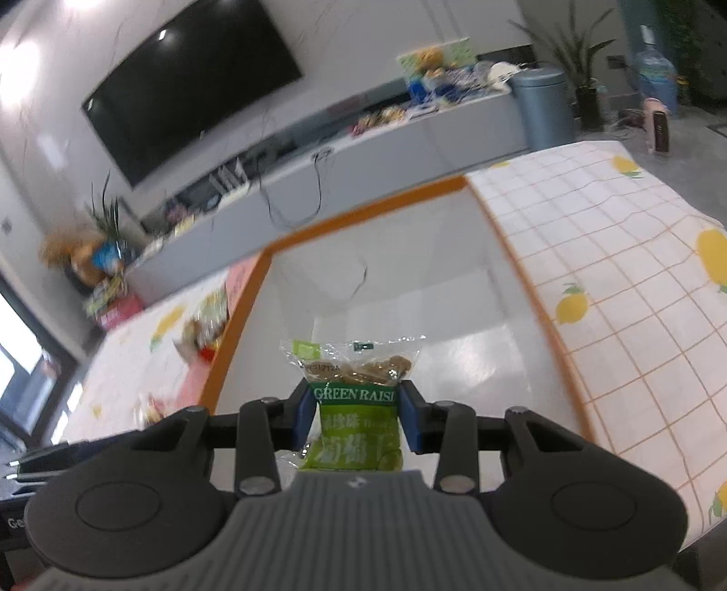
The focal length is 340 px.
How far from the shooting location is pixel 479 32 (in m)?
1.186

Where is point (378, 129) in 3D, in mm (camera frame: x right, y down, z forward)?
(89, -786, 1383)

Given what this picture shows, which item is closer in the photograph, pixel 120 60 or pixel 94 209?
pixel 120 60

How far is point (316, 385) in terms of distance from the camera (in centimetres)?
12.5

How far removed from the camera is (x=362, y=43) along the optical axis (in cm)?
125.8

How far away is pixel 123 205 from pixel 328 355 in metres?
2.274

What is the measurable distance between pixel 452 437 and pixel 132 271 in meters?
2.206

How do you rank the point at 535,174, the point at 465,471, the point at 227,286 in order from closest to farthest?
1. the point at 465,471
2. the point at 535,174
3. the point at 227,286

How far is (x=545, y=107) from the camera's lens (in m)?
1.045

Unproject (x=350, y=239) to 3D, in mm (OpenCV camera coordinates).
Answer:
(-8, -66, 332)

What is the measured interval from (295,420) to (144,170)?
2009mm

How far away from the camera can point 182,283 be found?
182.5 centimetres

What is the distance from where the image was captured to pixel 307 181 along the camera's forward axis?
4.837 feet

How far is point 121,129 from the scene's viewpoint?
1.341 metres

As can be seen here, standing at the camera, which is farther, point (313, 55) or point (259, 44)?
point (313, 55)

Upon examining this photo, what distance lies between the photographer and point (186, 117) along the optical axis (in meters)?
1.362

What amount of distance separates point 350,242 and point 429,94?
56.60 inches

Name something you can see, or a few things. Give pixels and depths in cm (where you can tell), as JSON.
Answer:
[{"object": "green raisin packet", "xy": [354, 404], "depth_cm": 12.2}, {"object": "orange-rimmed white box", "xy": [513, 254]}]
